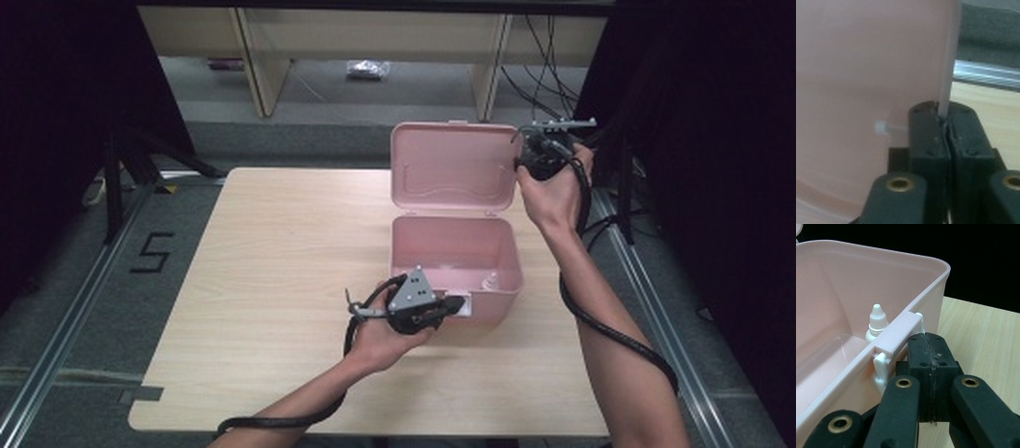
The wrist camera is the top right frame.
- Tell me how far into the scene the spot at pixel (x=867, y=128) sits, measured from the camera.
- 6.8 inches
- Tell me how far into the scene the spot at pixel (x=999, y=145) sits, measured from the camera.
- 14.0 inches
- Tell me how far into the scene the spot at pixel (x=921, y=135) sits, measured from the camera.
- 3.5 inches
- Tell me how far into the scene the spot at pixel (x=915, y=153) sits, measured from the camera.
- 3.1 inches
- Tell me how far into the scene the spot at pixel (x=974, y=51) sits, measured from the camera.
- 51.8 inches
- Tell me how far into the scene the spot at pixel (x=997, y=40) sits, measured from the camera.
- 53.3 inches
